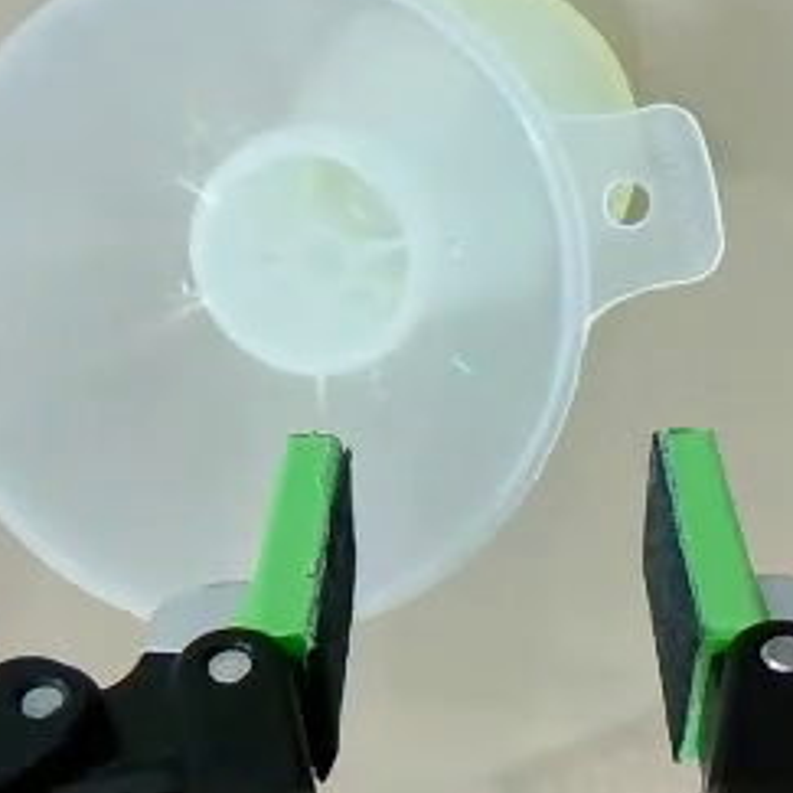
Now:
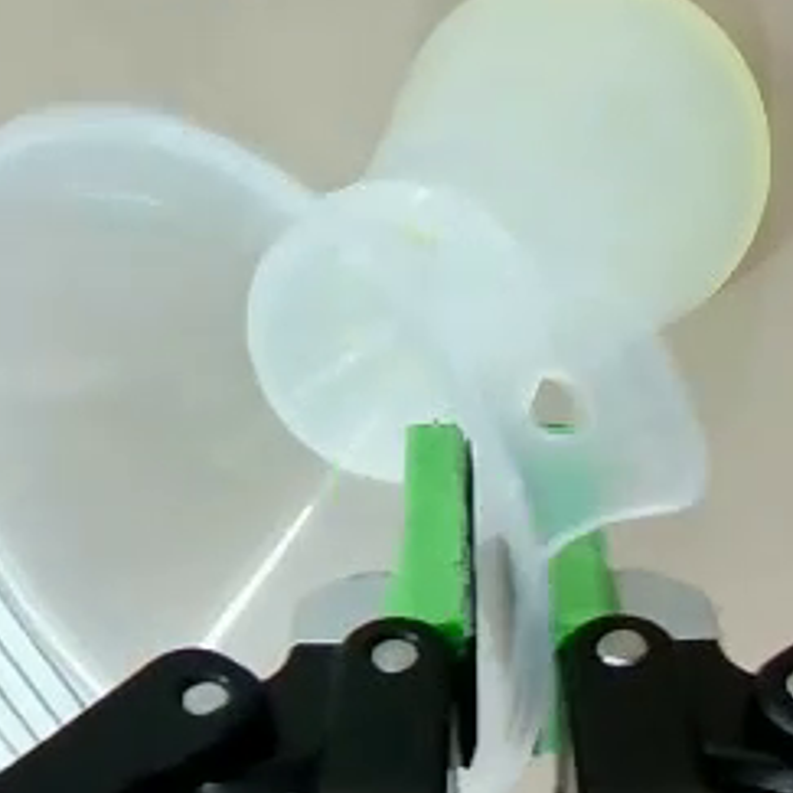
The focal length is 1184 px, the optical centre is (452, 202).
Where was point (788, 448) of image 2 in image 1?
[649, 415]
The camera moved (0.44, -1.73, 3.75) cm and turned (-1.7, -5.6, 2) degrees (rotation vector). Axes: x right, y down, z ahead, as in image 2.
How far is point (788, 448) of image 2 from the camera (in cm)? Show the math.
Same point in image 1: (649, 415)
Lens distortion: too large to triangulate
Estimated depth ~ 33.7 cm
